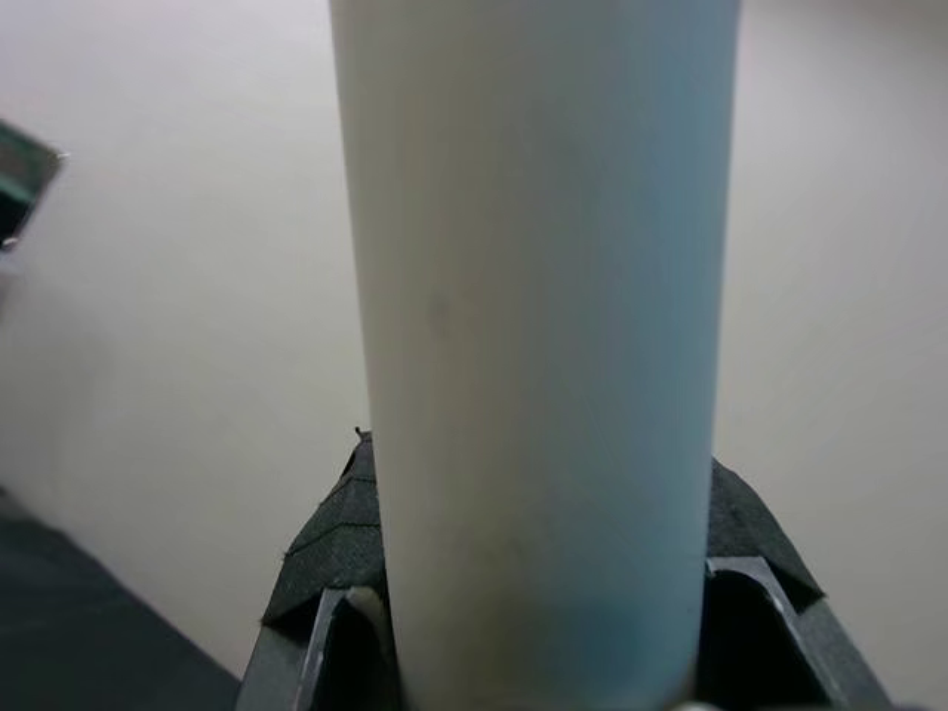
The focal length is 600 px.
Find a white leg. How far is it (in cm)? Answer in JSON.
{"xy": [533, 341], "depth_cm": 5.5}
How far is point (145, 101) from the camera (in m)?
0.80
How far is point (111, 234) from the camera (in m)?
0.79
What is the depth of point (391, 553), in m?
0.06
